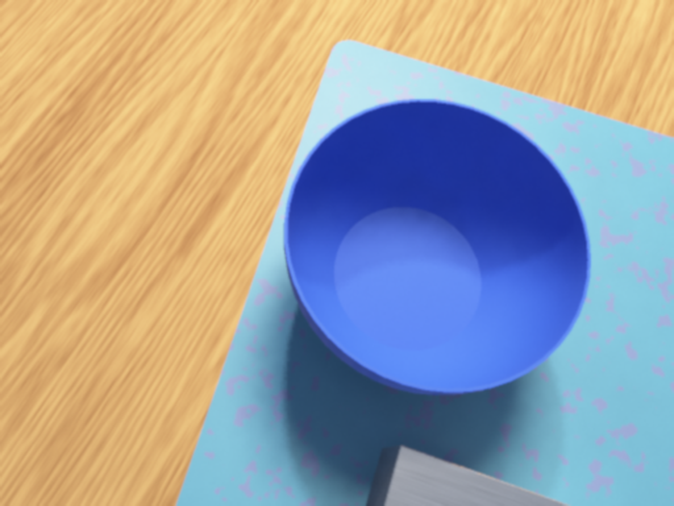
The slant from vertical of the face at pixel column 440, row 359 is 45°.
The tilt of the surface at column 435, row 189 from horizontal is 49°.
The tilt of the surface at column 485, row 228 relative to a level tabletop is 47°.
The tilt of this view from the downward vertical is 21°.
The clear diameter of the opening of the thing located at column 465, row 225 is 137 mm.
